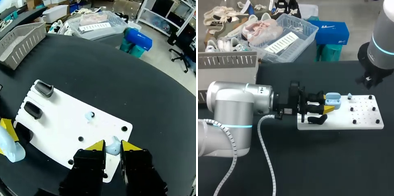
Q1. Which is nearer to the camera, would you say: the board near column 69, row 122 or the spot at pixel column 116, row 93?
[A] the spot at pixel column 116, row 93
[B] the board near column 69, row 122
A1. B

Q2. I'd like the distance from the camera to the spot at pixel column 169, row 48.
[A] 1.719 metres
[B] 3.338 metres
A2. A

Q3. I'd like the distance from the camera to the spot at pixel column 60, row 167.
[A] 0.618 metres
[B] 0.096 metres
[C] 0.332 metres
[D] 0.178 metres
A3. D

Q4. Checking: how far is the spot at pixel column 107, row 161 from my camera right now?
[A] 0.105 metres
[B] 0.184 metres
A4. B

